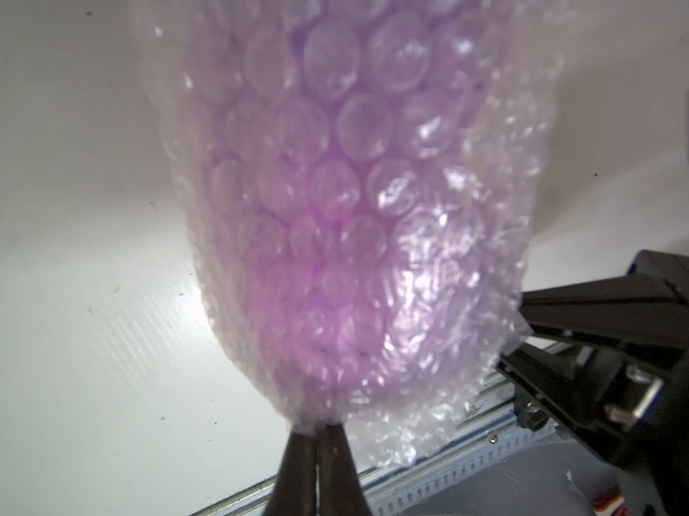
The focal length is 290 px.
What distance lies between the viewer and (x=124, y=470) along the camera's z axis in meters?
0.183

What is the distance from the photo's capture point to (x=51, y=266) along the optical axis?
124mm

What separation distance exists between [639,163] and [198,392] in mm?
353

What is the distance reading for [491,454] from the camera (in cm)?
33.7

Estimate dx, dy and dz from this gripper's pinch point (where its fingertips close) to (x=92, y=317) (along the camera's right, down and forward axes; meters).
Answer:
(-0.123, -0.021, 0.044)

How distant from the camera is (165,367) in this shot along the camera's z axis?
0.541 feet

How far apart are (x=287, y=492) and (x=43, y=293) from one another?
0.153 m

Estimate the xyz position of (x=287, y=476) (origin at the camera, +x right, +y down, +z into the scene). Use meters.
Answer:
(-0.013, 0.047, 0.065)

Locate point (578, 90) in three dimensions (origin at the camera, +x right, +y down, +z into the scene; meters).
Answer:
(0.143, -0.097, 0.192)

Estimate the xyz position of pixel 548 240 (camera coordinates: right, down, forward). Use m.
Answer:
(0.154, -0.013, 0.236)

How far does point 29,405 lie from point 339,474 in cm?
19.3

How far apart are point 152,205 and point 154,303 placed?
0.170 feet

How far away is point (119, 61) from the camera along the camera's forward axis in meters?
0.108

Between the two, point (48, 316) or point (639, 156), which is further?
point (639, 156)

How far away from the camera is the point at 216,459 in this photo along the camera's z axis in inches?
8.19

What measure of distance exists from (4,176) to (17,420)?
0.429 feet

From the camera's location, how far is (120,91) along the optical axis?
111mm

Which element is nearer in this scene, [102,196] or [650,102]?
[102,196]

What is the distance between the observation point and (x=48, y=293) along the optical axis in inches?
5.03

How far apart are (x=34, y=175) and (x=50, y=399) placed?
0.390 feet

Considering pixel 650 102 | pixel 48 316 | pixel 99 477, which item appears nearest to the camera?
pixel 48 316

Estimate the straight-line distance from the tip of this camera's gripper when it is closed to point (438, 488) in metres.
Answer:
0.319

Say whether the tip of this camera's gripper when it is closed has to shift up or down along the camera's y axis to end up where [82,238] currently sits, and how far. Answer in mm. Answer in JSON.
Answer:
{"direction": "up", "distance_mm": 59}

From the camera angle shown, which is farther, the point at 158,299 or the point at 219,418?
the point at 219,418

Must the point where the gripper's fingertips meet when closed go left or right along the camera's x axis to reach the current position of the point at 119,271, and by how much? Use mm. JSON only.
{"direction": "left", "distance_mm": 105}

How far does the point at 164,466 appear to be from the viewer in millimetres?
194

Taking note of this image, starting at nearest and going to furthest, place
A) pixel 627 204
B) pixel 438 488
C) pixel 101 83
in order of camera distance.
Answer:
pixel 101 83 → pixel 627 204 → pixel 438 488
